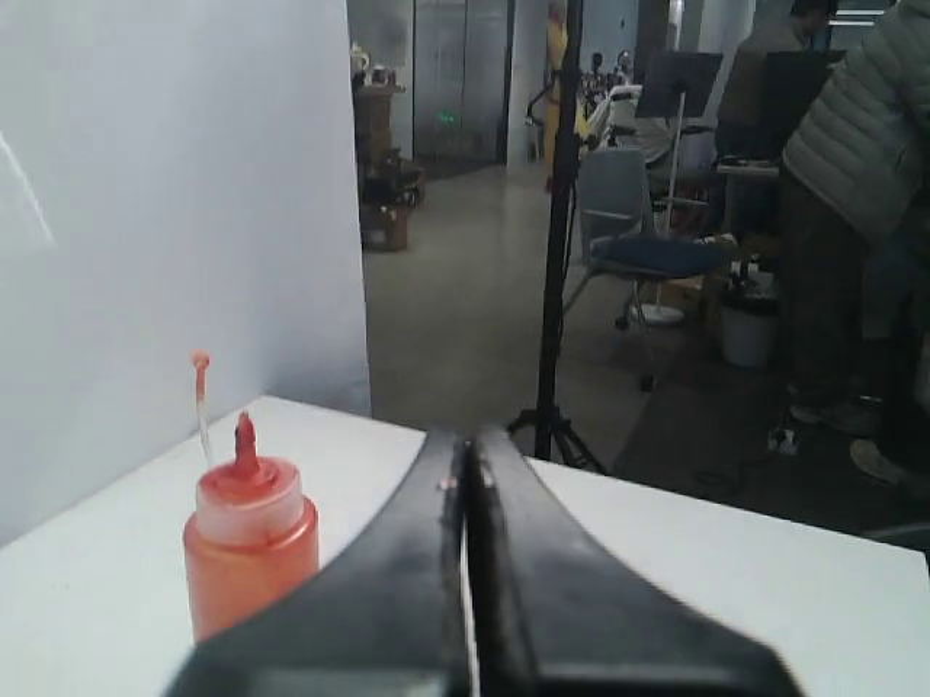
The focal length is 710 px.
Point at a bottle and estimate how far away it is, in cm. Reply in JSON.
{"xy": [250, 536], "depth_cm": 36.6}
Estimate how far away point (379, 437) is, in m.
0.78
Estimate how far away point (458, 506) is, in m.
0.10
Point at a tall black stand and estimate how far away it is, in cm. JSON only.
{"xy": [554, 429], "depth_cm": 176.3}
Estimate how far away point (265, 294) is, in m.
0.81
